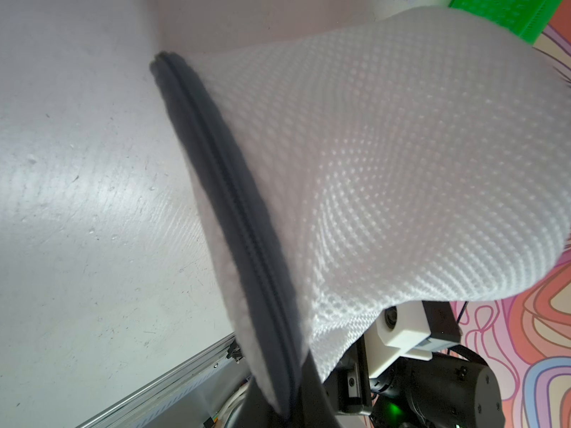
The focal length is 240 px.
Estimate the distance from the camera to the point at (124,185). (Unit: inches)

5.6 inches.

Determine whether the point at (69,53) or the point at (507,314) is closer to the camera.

The point at (69,53).

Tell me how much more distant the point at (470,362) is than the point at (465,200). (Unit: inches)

5.9 inches.

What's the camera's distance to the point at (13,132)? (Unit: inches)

3.7 inches.

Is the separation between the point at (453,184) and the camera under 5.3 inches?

Yes.

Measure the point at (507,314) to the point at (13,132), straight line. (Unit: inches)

33.7 inches.

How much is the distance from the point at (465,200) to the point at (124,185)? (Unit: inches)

6.5 inches.

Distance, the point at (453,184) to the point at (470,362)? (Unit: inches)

9.3 inches.

